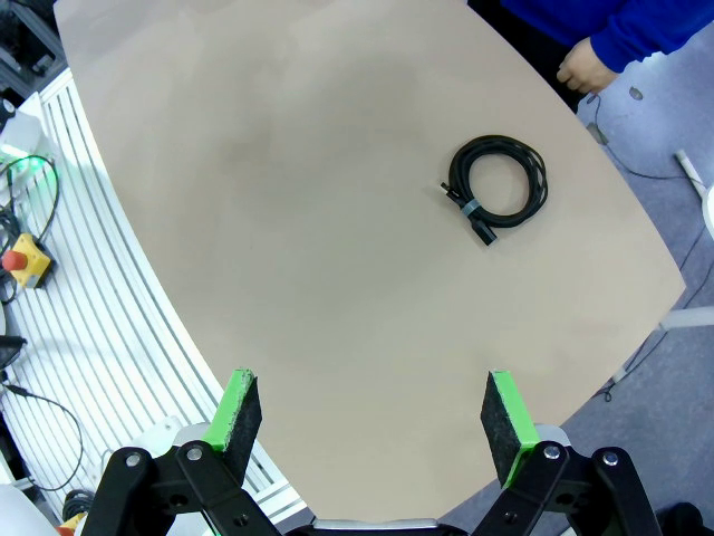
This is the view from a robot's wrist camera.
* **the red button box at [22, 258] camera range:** 549 millimeters
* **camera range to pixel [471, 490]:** 428 millimeters
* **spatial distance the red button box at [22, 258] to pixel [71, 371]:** 227 millimeters
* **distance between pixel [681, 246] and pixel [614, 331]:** 1432 millimeters
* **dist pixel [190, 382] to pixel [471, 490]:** 447 millimeters
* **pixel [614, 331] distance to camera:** 453 millimeters
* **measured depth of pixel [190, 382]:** 593 millimeters
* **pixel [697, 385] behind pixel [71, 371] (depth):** 679 millimeters
